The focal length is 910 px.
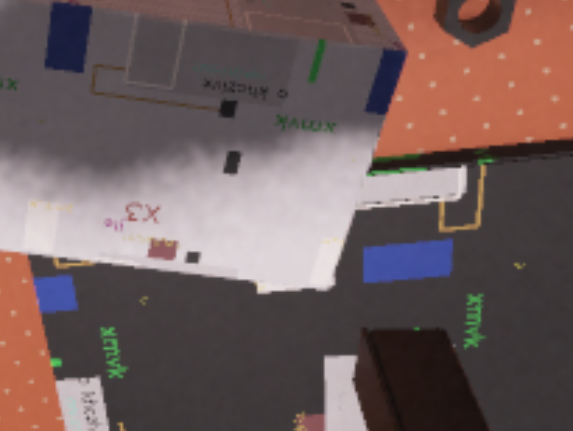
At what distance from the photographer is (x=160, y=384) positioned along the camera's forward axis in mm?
342

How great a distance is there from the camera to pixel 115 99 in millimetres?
195

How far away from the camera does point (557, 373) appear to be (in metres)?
0.363

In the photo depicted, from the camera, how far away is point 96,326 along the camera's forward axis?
32.2 centimetres
